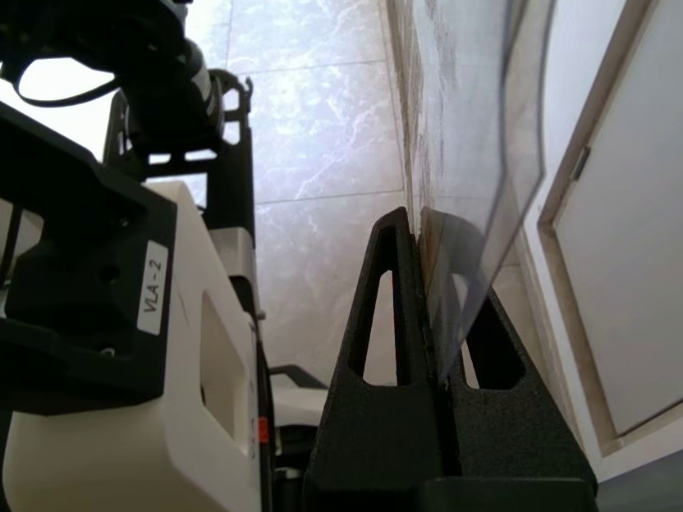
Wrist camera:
<question>What depth does the camera see pixel (625, 92) at? A rough figure will do.</question>
<answer>~86 cm</answer>
<question>Taking 100 cm as the threshold, is pixel (222, 149) beyond it from the camera? (Y/N)</question>
<answer>N</answer>
<question>Is pixel (575, 245) nearer the camera than pixel (58, 457), or is it the reverse?</question>
<answer>pixel (58, 457)</answer>
<question>Pixel (281, 0): more than 300 cm from the lens or not? (Y/N)</question>
<answer>N</answer>
<question>Depth to pixel (180, 424), please. A rough figure will do.</question>
<answer>~23 cm</answer>
